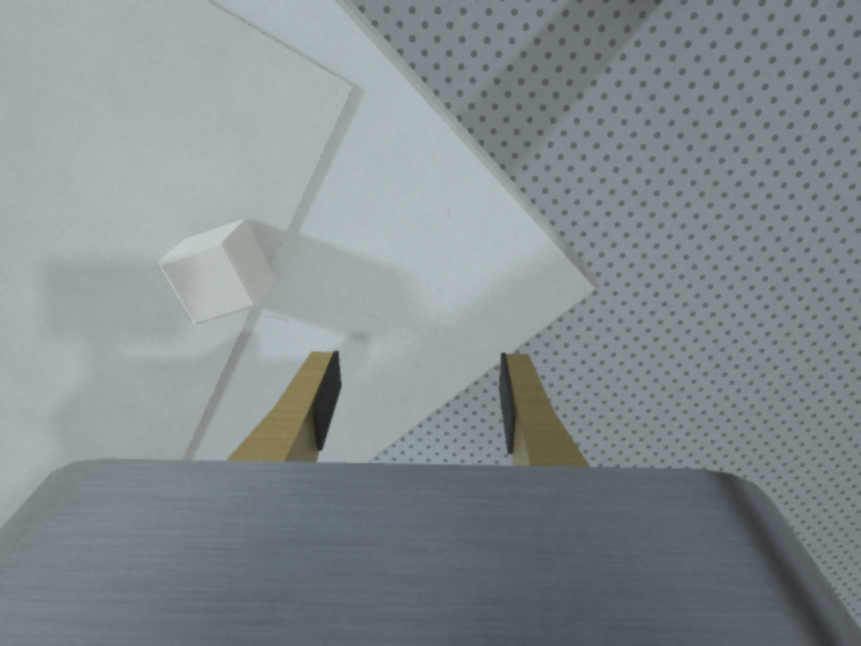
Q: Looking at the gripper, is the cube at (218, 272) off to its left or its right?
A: left
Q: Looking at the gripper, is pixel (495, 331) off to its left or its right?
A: right
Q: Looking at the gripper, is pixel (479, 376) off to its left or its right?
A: right
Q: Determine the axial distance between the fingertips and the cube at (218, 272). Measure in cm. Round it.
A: 7 centimeters
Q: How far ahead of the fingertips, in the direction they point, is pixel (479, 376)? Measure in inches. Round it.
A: 4 inches
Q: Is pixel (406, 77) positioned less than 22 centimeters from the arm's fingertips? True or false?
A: true
